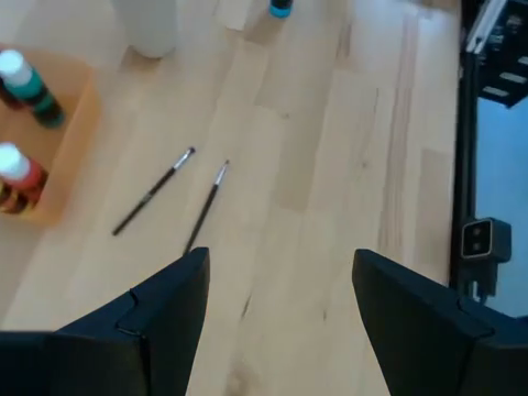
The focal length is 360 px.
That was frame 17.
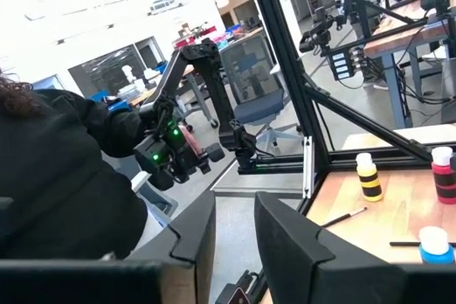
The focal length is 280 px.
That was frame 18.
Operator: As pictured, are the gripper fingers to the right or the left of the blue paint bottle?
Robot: left
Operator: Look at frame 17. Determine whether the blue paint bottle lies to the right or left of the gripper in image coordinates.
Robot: left
